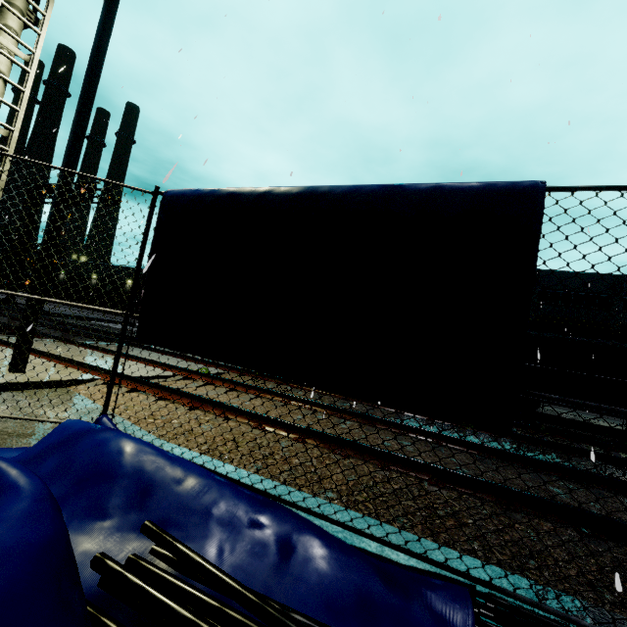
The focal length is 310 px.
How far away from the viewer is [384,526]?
307 cm

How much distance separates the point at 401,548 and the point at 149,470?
6.90 ft

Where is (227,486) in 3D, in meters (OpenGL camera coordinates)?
(-0.70, -1.41, -2.56)

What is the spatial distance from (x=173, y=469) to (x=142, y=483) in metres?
0.23

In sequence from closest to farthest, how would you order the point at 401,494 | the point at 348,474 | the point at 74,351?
the point at 401,494 → the point at 348,474 → the point at 74,351

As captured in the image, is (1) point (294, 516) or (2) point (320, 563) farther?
(1) point (294, 516)

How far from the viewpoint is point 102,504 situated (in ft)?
7.64

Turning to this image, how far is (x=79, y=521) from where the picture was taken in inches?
86.8

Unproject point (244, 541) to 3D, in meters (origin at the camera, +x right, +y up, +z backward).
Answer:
(-0.49, -1.60, -2.21)

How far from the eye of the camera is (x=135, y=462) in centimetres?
261

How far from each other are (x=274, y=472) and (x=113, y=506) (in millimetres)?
1760

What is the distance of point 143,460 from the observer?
2635 millimetres

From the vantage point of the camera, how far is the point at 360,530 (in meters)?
2.58

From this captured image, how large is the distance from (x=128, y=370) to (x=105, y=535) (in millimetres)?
6162

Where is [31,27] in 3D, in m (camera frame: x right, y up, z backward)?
(-6.35, 6.44, -7.07)

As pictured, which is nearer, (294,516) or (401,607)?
(401,607)

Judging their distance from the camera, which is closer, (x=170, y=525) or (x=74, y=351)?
(x=170, y=525)

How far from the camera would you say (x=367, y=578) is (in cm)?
207

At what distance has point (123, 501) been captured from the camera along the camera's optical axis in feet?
7.72

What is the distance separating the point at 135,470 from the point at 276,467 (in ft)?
5.55

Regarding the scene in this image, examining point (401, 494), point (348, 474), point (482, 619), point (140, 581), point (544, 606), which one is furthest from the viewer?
point (348, 474)

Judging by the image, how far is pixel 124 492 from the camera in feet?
7.90

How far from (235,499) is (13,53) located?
10617mm
